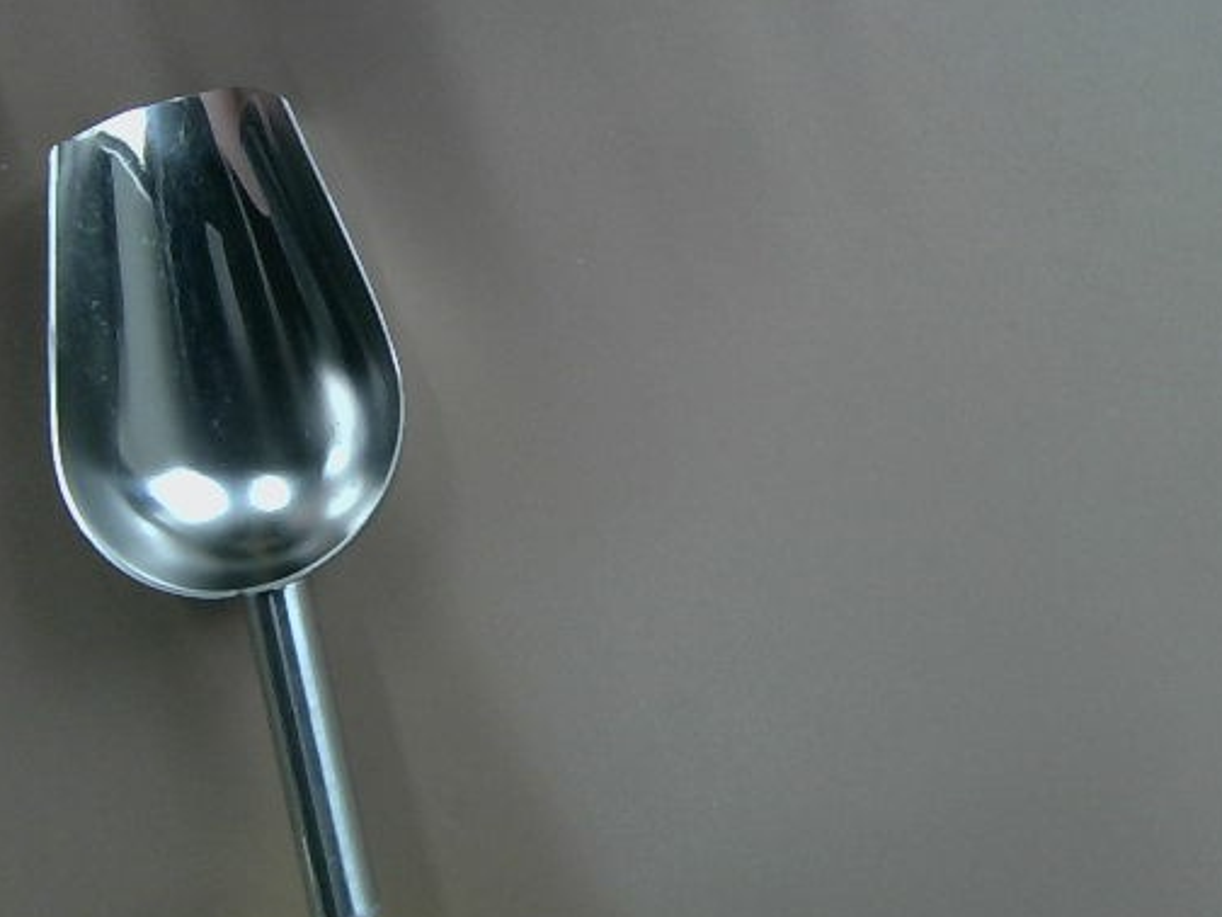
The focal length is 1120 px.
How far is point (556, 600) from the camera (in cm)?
35.6
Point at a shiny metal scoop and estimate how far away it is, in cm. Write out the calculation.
Location: (221, 362)
Opposite edges: (71, 509), (372, 509)
Size in pixels = 372 − 71 = 301 px
True size ≈ 8.2 cm
Depth = focal length × true size / size in pixels = 1120 × 8.2 / 301 = 30.5 cm
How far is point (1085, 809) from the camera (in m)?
0.363
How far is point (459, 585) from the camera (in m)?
0.355
